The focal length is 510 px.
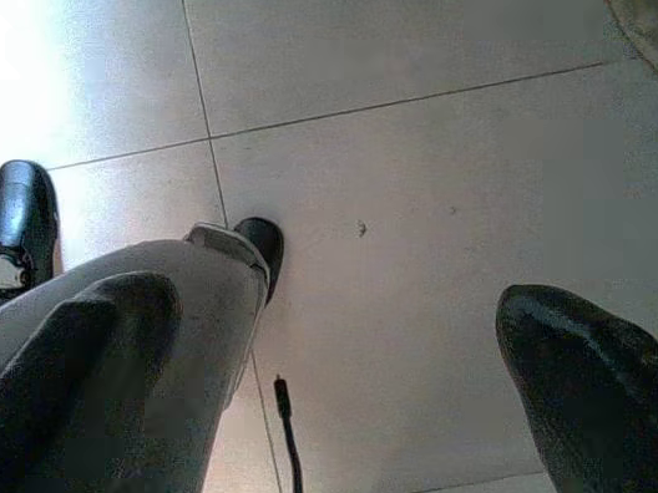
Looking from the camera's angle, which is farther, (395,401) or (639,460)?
(395,401)

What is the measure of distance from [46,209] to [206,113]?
21.3 centimetres

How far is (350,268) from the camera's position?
0.600m

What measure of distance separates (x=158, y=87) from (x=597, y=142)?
50.6 cm

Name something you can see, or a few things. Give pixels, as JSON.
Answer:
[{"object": "cable", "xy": [297, 488]}]

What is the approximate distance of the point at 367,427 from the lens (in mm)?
626

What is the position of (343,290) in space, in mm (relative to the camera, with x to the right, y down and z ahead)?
(17, 53, 604)

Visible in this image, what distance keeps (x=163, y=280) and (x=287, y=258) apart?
49.4 centimetres

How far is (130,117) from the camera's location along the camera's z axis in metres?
0.569

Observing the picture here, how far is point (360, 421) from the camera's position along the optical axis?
0.625 metres

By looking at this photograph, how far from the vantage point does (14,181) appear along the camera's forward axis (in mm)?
552

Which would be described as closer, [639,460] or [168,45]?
[639,460]

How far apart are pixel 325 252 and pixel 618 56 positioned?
40.5 cm

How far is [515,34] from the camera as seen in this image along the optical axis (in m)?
0.587

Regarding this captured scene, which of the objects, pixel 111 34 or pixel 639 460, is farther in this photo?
pixel 111 34

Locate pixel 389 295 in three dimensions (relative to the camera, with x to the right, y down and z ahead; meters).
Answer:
(0.071, 0.059, 0.606)

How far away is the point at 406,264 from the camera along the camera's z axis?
1.975ft

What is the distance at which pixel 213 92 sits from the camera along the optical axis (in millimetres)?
571
